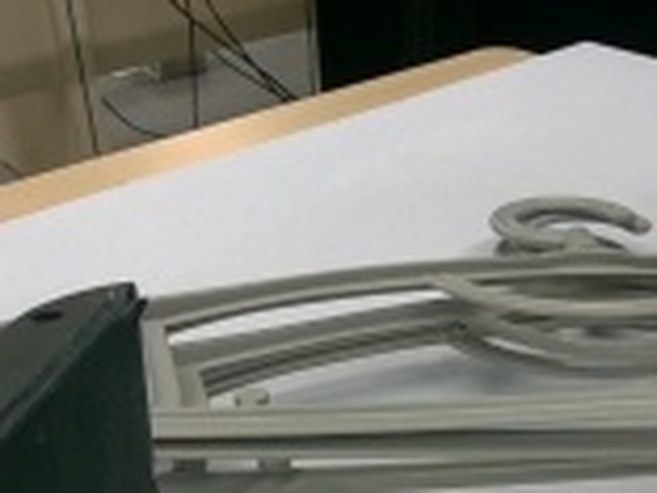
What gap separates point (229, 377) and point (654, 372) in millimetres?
146

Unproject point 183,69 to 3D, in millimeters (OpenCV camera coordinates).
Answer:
(-285, -354, 1882)

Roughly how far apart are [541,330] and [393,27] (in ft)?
4.20

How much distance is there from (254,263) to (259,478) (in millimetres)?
166

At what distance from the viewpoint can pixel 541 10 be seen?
1.30m

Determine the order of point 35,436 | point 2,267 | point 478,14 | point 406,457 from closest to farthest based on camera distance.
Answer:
1. point 35,436
2. point 406,457
3. point 2,267
4. point 478,14

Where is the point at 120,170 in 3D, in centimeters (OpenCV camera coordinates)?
(-12.4, -4.6, 57.1)

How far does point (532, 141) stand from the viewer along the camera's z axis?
0.54 meters

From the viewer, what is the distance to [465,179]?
496 millimetres

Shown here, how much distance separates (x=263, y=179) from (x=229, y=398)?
21.1 centimetres

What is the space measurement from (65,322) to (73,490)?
1.7 centimetres

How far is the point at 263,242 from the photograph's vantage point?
440mm

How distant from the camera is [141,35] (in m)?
1.73

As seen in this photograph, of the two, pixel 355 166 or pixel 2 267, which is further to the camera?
pixel 355 166

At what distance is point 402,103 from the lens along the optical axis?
60.5cm

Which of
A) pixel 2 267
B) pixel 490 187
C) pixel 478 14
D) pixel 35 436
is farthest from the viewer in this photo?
pixel 478 14

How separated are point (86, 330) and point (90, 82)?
170.2 cm

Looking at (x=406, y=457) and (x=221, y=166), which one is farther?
(x=221, y=166)

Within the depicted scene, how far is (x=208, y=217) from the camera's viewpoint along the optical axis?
46.7 cm

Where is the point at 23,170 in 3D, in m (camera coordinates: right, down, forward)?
(-0.649, -0.162, 2.047)

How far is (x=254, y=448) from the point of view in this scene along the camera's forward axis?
0.834 feet

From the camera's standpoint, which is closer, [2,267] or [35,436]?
[35,436]

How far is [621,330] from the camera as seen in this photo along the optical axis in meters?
0.31
